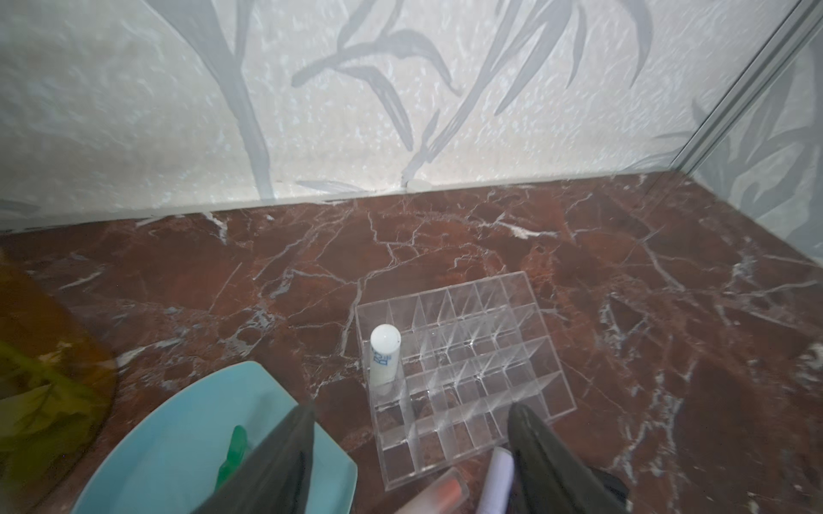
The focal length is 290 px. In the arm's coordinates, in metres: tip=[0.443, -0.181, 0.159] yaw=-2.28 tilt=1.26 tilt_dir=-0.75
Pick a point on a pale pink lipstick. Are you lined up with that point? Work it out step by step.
Pale pink lipstick: pixel (439, 490)
Where the gripper would land if it went straight down: (384, 495)
Offset right in the picture ≈ 0.035 m
Offset up in the picture ≈ 0.000 m
Picture right, in the arm's axes = (cos(yaw), sin(yaw)) = (cos(-2.28), sin(-2.28)) = (-0.651, -0.759)
Picture up, in the arm's axes = (-sin(yaw), cos(yaw)) = (0.759, -0.651)
Move = offset right × picture right + offset up × picture up = 0.035 × (-0.651, -0.759) + 0.000 × (0.759, -0.651) = (-0.023, -0.027) m
Target = tip + move = (0.443, -0.181) + (-0.023, -0.027) = (0.420, -0.208) m
Length of the move = √((-0.023)² + (-0.027)²) = 0.035 m
Lined up (within 0.02 m)? 0.035 ≥ 0.02, so no
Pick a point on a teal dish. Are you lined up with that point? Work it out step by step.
Teal dish: pixel (178, 444)
Where the gripper would land if it went straight down: (384, 495)
Offset right in the picture ≈ -0.145 m
Offset up in the picture ≈ 0.023 m
Picture right, in the arm's axes = (cos(yaw), sin(yaw)) = (cos(-2.28), sin(-2.28)) = (-0.651, -0.759)
Picture up, in the arm's axes = (-sin(yaw), cos(yaw)) = (0.759, -0.651)
Move = offset right × picture right + offset up × picture up = -0.145 × (-0.651, -0.759) + 0.023 × (0.759, -0.651) = (0.112, 0.095) m
Target = tip + move = (0.443, -0.181) + (0.112, 0.095) = (0.555, -0.086) m
Length of the move = √(0.112² + 0.095²) = 0.147 m
Lined up (within 0.02 m)? 0.147 ≥ 0.02, so no
